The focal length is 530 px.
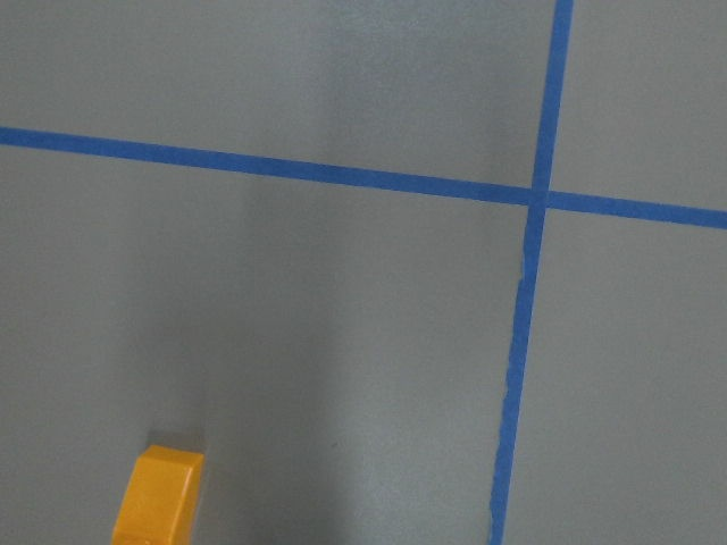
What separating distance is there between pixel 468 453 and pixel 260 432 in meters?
0.119

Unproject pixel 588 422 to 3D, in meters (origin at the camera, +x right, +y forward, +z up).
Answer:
(0.128, 0.299, -0.087)

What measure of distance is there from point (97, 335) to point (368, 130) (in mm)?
192

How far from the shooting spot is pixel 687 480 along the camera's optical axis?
0.300m

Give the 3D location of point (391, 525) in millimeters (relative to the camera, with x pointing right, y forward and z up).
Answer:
(15, 301, -146)

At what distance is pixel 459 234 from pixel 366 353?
0.085m

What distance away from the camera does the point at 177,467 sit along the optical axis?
0.280 metres

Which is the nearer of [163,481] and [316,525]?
[163,481]

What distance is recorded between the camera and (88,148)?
29.4 centimetres

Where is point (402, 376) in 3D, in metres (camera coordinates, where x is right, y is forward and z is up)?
(0.021, 0.298, -0.060)

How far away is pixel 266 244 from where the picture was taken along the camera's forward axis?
0.296 metres

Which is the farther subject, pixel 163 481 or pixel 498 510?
pixel 498 510

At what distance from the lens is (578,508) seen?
300 millimetres

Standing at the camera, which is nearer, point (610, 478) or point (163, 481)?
point (163, 481)

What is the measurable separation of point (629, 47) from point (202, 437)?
0.326 m

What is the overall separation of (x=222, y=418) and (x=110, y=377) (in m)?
0.067

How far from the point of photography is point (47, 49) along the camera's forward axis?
0.292 m

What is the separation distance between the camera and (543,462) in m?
0.300

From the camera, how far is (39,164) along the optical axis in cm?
29.4

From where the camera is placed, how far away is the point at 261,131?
294 millimetres
